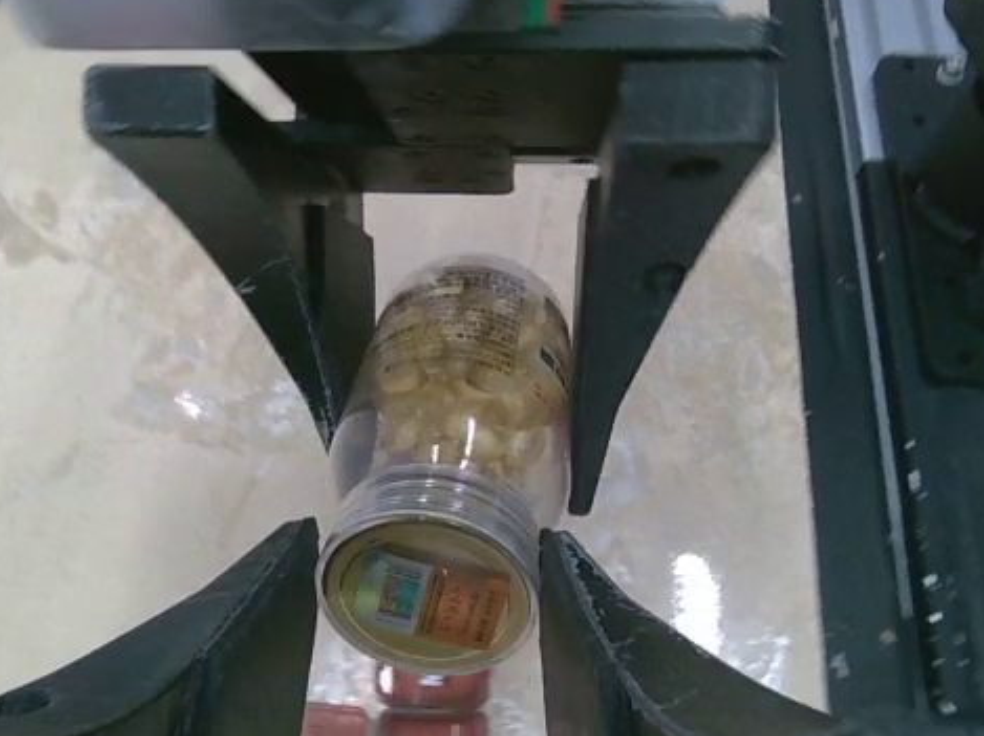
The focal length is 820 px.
Operator: Depth estimate for the bottle at pixel (447,453), please. Tell me briefly.
Robot: About 5.9 inches from the camera.
Operator: Quick check: width of the bottle at pixel (447,453)? Tell me briefly.
Robot: Approximately 1.9 inches.
